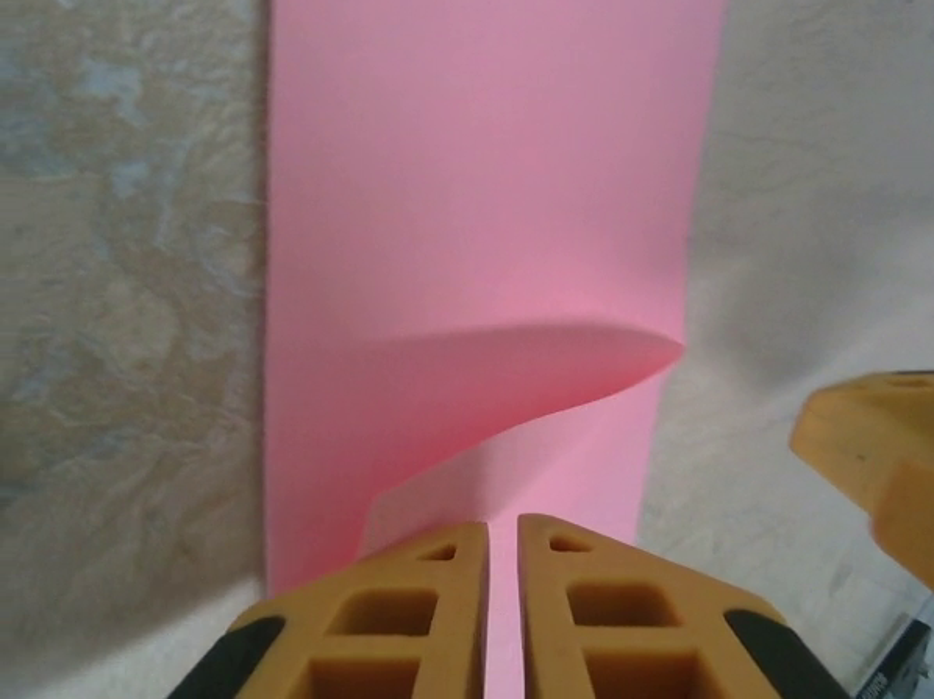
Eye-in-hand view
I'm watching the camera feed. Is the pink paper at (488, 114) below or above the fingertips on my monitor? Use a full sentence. The pink paper at (488, 114) appears above the fingertips in the picture.
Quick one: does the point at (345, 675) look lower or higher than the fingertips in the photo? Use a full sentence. The point at (345, 675) is lower in the photo.
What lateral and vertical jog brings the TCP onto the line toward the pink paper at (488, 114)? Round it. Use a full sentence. The gripper is lined up with the pink paper once it moves 0 cm left and 6 cm up.
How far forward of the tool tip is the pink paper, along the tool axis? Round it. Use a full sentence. The forward distance from the fingertips along the tool axis to the pink paper is 4 cm.
